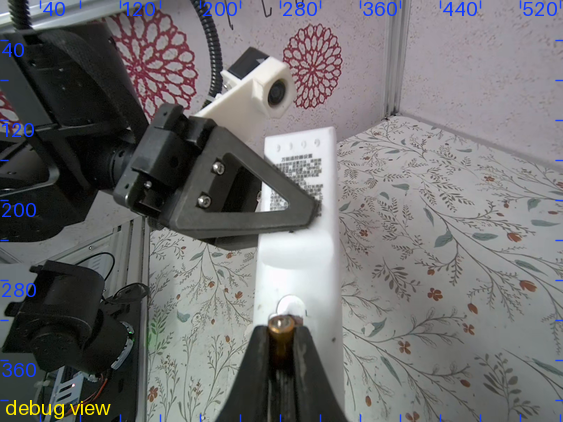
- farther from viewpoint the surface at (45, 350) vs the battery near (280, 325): The surface at (45, 350).
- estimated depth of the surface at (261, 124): 19.7 centimetres.
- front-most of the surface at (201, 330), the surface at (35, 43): The surface at (35, 43).
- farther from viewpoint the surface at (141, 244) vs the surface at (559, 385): The surface at (141, 244).
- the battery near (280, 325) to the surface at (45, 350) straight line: 31.1 centimetres.
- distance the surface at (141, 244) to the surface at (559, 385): 63.7 centimetres.
